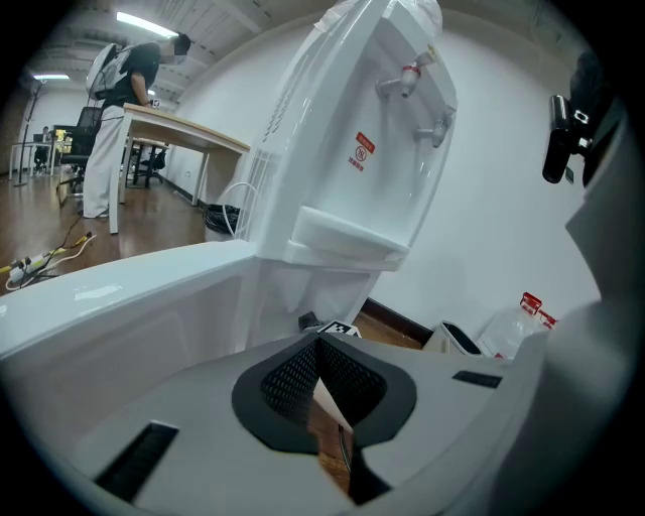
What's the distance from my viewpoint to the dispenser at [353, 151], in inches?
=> Approx. 6.3 in
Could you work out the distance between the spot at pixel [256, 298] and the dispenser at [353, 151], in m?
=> Approx. 0.220 m
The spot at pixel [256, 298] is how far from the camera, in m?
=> Approx. 0.184 m
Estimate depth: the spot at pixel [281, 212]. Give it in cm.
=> Approx. 13.0 cm
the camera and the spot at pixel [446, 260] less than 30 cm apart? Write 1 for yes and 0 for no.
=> 0
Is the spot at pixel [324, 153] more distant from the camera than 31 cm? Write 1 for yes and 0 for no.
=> 0
